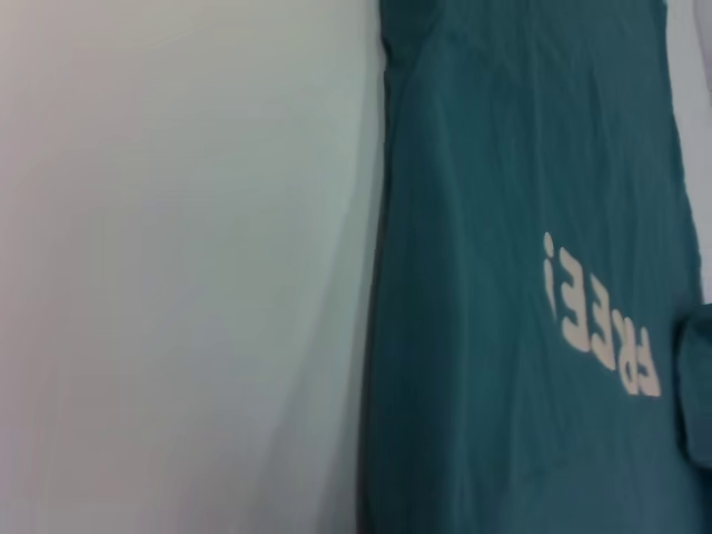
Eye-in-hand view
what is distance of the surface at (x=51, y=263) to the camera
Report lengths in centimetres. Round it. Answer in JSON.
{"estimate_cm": 14}
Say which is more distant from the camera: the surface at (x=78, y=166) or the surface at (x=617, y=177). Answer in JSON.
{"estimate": "surface at (x=617, y=177)"}
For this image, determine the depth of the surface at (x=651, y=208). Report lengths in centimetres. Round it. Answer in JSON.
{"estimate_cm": 54}
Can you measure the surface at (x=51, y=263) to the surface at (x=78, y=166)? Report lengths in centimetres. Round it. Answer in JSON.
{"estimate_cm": 2}
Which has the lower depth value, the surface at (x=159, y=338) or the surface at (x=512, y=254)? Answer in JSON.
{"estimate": "surface at (x=159, y=338)"}
